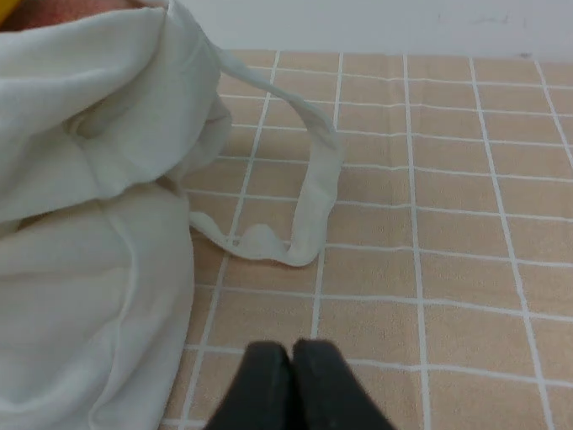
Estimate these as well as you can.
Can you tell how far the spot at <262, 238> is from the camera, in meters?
0.390 m
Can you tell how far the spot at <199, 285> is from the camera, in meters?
0.368 m
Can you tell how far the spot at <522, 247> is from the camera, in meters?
0.396 m
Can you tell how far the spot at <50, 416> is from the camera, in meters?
0.247 m
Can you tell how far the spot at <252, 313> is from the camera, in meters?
0.353 m
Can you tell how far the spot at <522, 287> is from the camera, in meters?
0.371 m
